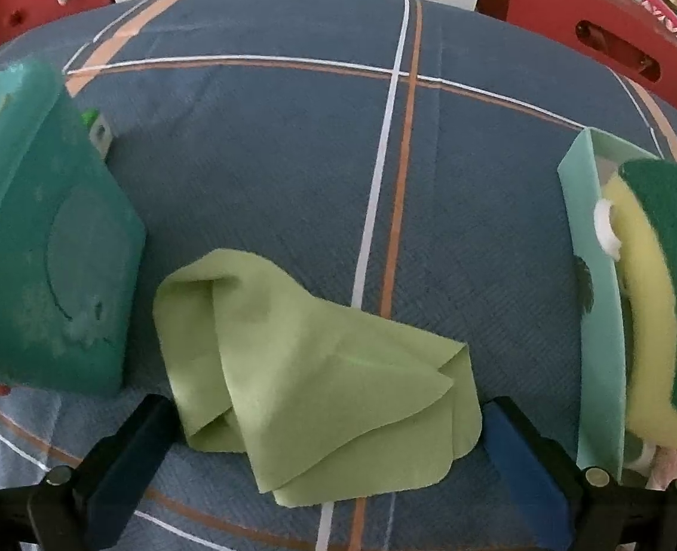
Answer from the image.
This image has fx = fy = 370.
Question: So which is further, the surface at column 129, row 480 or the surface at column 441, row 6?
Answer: the surface at column 441, row 6

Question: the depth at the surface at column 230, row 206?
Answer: 13.2 cm

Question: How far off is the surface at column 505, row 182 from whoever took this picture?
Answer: 14.4 cm

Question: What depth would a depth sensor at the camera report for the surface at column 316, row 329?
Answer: 8.8 cm

